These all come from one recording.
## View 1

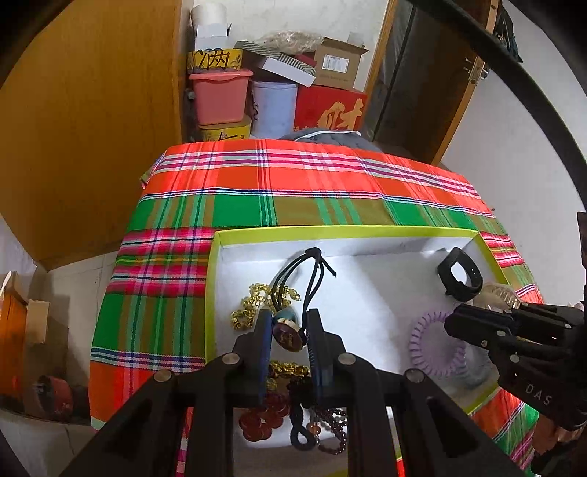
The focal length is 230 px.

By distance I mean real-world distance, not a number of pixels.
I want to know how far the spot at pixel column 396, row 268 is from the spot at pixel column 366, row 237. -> distance from the spot at pixel column 396, row 268 to the spot at pixel column 366, row 237 is roughly 1.6 inches
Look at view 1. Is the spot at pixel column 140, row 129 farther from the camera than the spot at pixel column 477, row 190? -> No.
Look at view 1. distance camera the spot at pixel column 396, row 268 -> The camera is separated from the spot at pixel column 396, row 268 by 7.2 inches.
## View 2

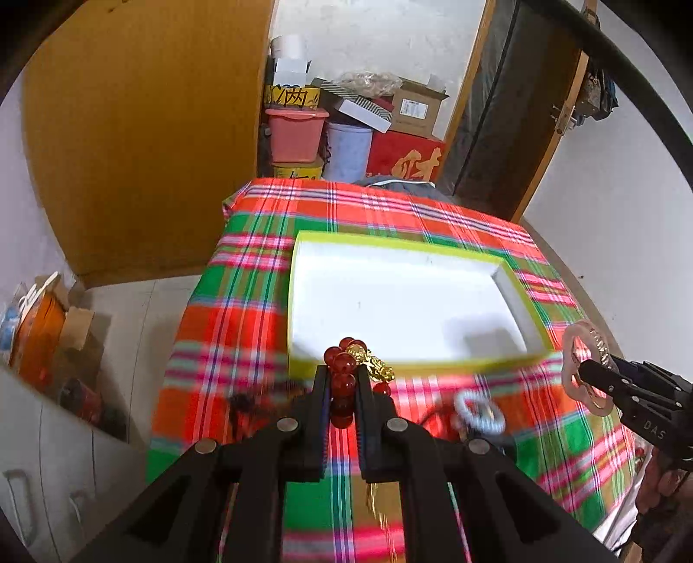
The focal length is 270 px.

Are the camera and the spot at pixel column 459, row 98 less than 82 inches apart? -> Yes.
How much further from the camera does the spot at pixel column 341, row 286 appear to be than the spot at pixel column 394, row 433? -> In this image, the spot at pixel column 341, row 286 is behind the spot at pixel column 394, row 433 by roughly 7.9 inches.
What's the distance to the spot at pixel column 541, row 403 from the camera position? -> Measured from the camera, the spot at pixel column 541, row 403 is 8.4 inches away.
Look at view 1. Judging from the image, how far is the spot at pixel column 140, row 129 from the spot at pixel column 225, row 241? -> Between the spot at pixel column 140, row 129 and the spot at pixel column 225, row 241, the distance is 20.7 inches.
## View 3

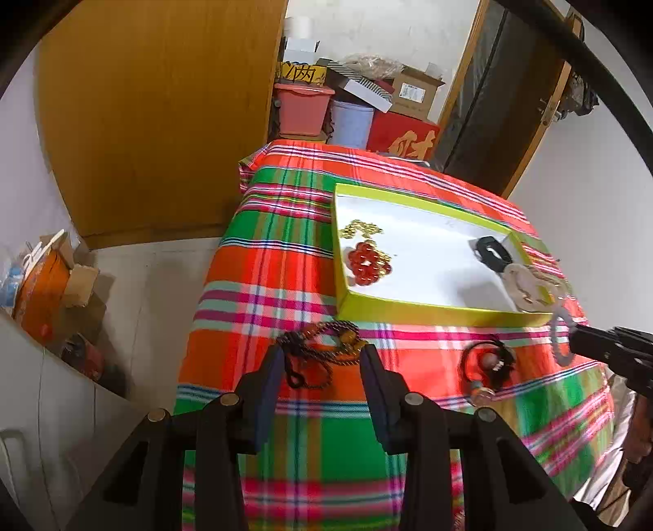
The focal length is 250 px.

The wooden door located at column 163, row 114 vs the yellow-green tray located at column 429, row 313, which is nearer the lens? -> In the comparison between the wooden door located at column 163, row 114 and the yellow-green tray located at column 429, row 313, the closer to the camera is the yellow-green tray.
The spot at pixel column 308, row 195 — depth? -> Seen from the camera, the spot at pixel column 308, row 195 lies at a depth of 11.3 inches.
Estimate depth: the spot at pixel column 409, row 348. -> The depth of the spot at pixel column 409, row 348 is 7.3 inches.
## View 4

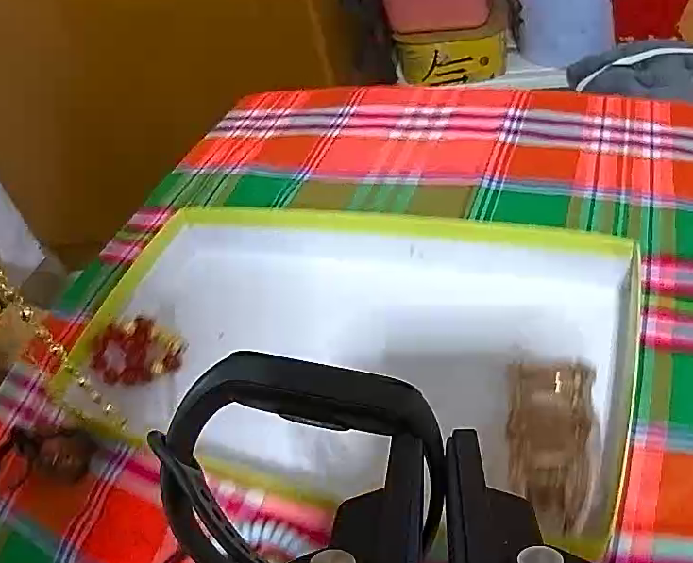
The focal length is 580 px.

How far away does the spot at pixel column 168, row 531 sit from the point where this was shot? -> The spot at pixel column 168, row 531 sits 9.7 inches from the camera.
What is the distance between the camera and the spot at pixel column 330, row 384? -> In camera coordinates, the spot at pixel column 330, row 384 has a depth of 4.8 inches.
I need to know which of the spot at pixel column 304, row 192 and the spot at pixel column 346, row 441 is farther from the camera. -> Of the two, the spot at pixel column 304, row 192 and the spot at pixel column 346, row 441, the farther is the spot at pixel column 304, row 192.
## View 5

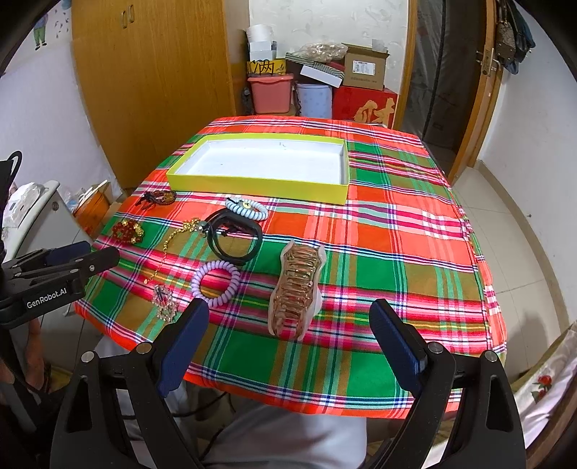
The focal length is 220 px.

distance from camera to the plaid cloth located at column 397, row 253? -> The plaid cloth located at column 397, row 253 appears at a camera distance of 9.5 inches.
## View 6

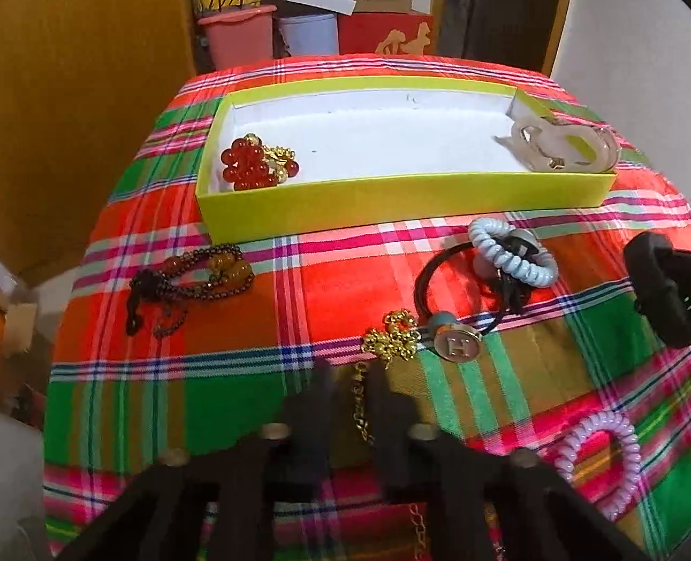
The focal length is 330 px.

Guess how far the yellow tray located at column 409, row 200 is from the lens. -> From the viewpoint of this photo, the yellow tray located at column 409, row 200 is 6.5 inches away.
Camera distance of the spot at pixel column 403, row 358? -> Looking through the camera, the spot at pixel column 403, row 358 is about 5.2 inches away.
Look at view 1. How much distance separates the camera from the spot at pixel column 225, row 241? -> The spot at pixel column 225, row 241 has a depth from the camera of 5.7 inches.
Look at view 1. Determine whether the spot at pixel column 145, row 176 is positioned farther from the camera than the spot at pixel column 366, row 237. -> Yes.
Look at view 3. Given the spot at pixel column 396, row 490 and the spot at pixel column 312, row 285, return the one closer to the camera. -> Of the two, the spot at pixel column 396, row 490 and the spot at pixel column 312, row 285, the one nearest the camera is the spot at pixel column 396, row 490.
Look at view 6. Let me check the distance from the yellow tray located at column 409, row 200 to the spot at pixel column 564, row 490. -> Measured in 3D, the distance from the yellow tray located at column 409, row 200 to the spot at pixel column 564, row 490 is 5.8 inches.
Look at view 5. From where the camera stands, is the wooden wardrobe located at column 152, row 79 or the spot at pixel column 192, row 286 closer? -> Comparing the wooden wardrobe located at column 152, row 79 with the spot at pixel column 192, row 286, the nearer to the camera is the spot at pixel column 192, row 286.
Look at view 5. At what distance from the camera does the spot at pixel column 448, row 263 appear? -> The camera sees the spot at pixel column 448, row 263 at a depth of 8.9 inches.
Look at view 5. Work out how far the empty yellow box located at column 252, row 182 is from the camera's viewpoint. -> The camera depth at the empty yellow box located at column 252, row 182 is 11.4 inches.
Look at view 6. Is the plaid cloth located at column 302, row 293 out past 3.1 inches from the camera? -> Yes.
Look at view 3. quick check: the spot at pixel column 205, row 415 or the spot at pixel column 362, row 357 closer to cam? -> Of the spot at pixel column 205, row 415 and the spot at pixel column 362, row 357, the lower depth value goes to the spot at pixel column 205, row 415.
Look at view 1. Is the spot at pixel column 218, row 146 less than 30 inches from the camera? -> Yes.
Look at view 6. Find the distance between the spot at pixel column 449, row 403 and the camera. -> Relative to the camera, the spot at pixel column 449, row 403 sits at a depth of 4.7 inches.
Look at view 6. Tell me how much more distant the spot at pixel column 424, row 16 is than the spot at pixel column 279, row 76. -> Behind the spot at pixel column 279, row 76, at a greater camera distance, sits the spot at pixel column 424, row 16, by 23.2 inches.
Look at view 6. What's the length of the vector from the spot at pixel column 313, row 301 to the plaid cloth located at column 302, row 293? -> Measured point to point, the spot at pixel column 313, row 301 and the plaid cloth located at column 302, row 293 are 0.3 inches apart.
